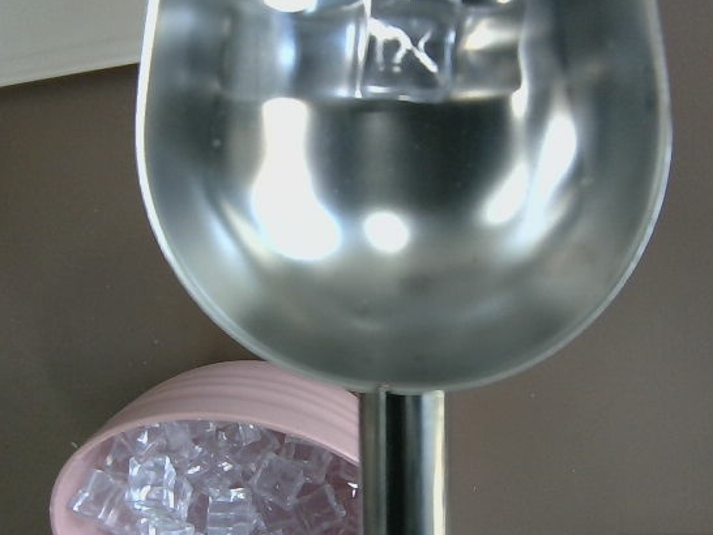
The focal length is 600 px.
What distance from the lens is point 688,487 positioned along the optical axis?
37.5 centimetres

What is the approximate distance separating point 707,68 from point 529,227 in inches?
7.44

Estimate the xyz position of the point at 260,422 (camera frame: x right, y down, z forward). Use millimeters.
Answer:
(-41, 67, 257)

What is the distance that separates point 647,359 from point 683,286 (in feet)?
0.156

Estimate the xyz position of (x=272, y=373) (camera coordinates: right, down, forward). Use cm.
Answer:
(-4.2, 5.4, 30.2)

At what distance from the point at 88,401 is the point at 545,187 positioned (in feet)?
1.163

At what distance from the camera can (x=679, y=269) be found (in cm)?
30.8

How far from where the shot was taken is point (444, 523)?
4.21 inches

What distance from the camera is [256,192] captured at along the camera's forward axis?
131 millimetres

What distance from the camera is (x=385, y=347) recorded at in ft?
0.400

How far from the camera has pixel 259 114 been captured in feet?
0.433

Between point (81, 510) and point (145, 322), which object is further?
point (145, 322)

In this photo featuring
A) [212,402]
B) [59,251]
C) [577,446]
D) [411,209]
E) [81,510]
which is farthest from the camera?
[577,446]

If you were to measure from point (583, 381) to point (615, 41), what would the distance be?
25.4 cm

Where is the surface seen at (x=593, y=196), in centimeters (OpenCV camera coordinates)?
(5.1, -1.5, 13.2)

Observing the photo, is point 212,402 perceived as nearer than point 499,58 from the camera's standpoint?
No

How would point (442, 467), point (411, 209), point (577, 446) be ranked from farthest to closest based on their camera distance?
point (577, 446) → point (411, 209) → point (442, 467)

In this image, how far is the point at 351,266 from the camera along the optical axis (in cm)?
13.0

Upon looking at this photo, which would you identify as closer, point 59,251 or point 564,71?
point 564,71

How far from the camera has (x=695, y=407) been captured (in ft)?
1.137

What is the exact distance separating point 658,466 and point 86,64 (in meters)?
0.390

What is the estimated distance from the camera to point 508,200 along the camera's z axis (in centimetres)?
13.3
